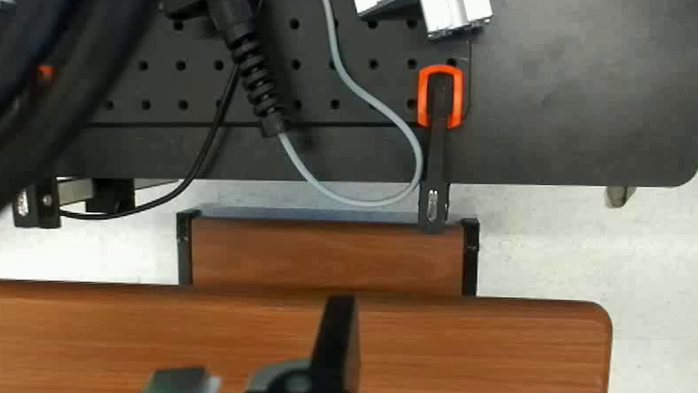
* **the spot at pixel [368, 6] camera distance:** 42.2 centimeters
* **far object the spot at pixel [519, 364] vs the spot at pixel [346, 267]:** The spot at pixel [346, 267]
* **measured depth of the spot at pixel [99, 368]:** 43.5 centimeters
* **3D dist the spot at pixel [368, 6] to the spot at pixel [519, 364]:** 24.8 centimeters
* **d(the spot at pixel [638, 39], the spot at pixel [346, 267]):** 80.7 centimeters
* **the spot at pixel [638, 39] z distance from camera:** 41.1 centimeters
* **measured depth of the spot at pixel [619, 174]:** 42.2 centimeters
